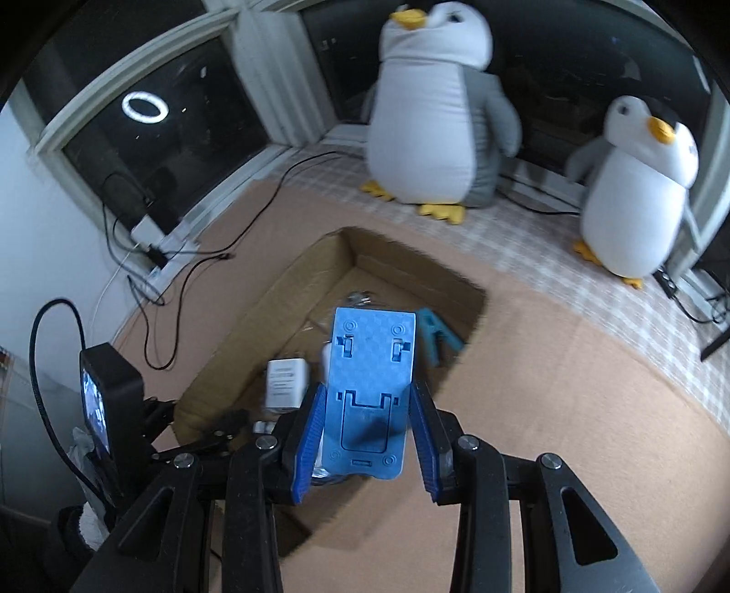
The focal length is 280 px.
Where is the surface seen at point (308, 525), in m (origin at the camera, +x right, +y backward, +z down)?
(-0.051, -0.193, 0.183)

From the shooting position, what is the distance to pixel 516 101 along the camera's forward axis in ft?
0.851

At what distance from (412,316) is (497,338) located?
0.529 ft

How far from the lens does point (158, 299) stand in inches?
15.63

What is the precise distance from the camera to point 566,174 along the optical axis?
22.4cm

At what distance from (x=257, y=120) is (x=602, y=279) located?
679 millimetres

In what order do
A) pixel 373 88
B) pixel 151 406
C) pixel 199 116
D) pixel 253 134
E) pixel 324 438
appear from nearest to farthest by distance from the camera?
1. pixel 324 438
2. pixel 151 406
3. pixel 373 88
4. pixel 199 116
5. pixel 253 134

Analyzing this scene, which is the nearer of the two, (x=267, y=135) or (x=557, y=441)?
(x=557, y=441)

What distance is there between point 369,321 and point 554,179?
378mm

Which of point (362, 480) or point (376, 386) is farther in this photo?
point (362, 480)

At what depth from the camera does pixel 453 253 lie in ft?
0.987

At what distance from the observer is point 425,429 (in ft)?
0.287

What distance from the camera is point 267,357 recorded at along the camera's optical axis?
27.8 centimetres

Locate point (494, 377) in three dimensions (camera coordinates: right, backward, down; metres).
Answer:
(0.113, -0.227, 0.054)

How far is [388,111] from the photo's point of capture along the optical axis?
266 mm

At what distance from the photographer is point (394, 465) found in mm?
113

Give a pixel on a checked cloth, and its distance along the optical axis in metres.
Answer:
(539, 237), 0.289 metres

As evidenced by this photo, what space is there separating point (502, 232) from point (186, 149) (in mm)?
566
